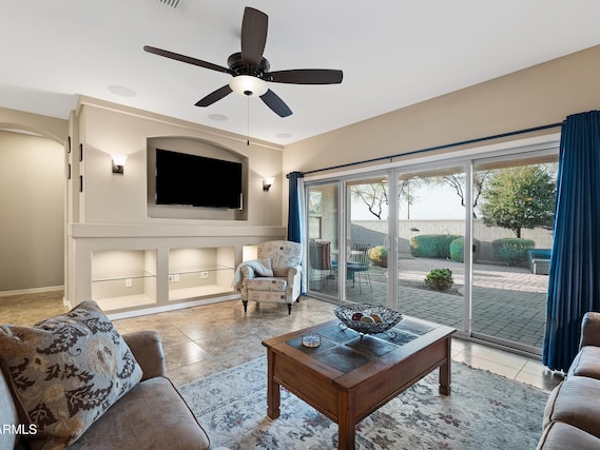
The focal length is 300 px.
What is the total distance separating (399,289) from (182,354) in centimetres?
269

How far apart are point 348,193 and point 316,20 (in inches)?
106

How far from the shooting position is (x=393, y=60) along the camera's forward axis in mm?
2709

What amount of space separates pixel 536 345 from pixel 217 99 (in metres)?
3.81

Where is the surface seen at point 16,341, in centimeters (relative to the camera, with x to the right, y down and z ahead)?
(-100, 41, 104)

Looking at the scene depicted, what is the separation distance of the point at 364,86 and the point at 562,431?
311 cm

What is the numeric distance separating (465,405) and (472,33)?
9.05 feet

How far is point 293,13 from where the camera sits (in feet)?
6.97

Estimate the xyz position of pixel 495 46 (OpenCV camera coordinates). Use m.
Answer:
(1.63, -1.49, 2.47)

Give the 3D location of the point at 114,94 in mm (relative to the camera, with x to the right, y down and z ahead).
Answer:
(-2170, -1526, 3438)

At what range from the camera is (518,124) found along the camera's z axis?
283 cm

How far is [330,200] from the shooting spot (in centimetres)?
487

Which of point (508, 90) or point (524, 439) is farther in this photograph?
point (508, 90)

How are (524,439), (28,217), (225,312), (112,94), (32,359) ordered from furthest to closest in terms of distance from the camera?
(28,217) → (225,312) → (112,94) → (524,439) → (32,359)

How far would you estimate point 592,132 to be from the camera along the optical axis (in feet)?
7.69

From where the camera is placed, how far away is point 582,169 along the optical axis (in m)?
2.38

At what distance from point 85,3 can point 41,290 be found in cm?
511

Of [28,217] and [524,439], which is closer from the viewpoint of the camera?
[524,439]

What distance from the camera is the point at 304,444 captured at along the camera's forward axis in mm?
1676

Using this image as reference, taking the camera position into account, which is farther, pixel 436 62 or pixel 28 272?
pixel 28 272

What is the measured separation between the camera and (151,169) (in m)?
4.30

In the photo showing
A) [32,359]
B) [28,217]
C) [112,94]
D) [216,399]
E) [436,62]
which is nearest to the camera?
[32,359]

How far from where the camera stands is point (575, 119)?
95.6 inches
